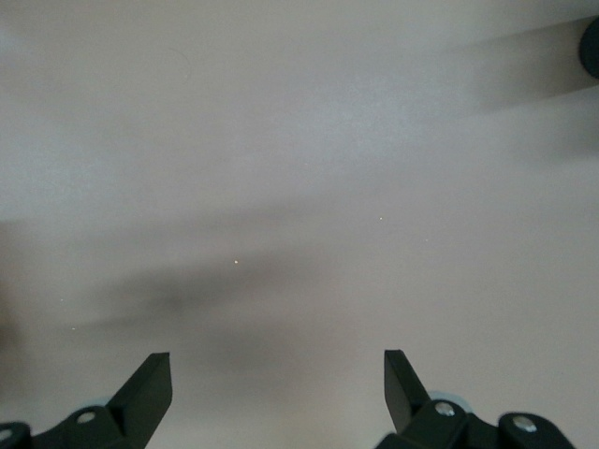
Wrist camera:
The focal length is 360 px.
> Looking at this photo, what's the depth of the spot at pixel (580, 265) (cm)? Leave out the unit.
57.6
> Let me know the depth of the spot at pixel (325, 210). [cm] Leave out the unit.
57.9
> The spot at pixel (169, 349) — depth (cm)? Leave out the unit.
62.8
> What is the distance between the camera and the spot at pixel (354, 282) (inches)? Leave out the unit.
23.5
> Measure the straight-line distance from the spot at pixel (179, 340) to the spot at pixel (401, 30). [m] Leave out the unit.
0.612
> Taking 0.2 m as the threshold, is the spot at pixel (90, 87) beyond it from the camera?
yes
